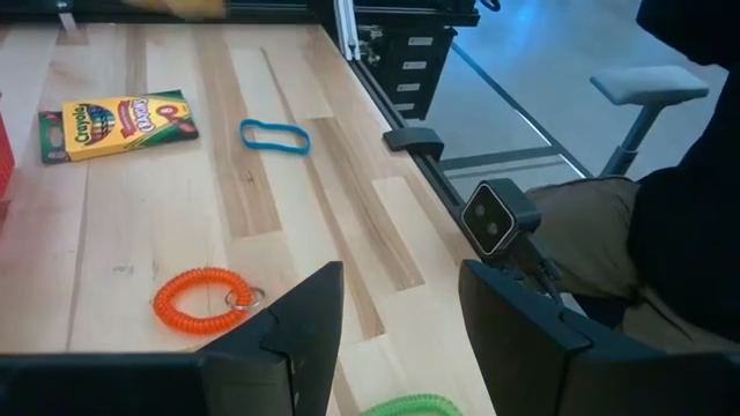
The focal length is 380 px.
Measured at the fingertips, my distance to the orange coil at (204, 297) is eighteen centimetres.
